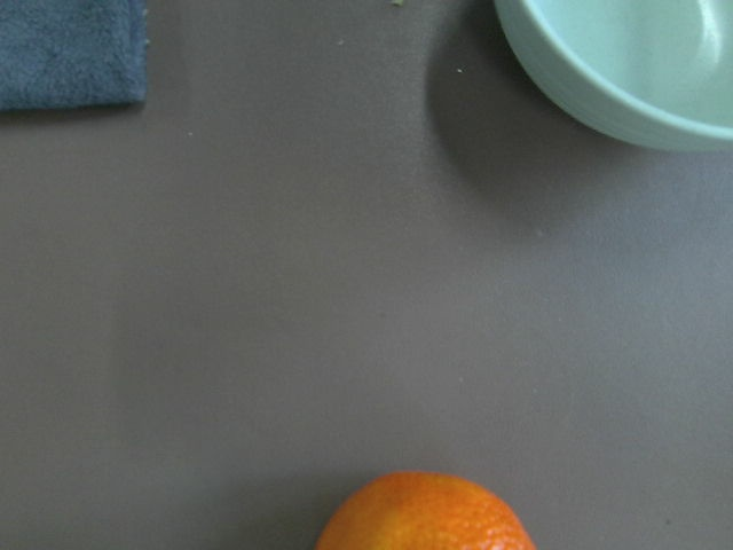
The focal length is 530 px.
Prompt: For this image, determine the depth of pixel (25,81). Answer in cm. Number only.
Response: 18.3

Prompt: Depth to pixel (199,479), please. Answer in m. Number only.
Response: 0.183

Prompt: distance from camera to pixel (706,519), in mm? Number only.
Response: 188

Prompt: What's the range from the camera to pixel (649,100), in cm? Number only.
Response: 19.8

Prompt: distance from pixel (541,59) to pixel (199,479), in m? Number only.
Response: 0.174

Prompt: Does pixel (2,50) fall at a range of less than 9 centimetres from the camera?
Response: no

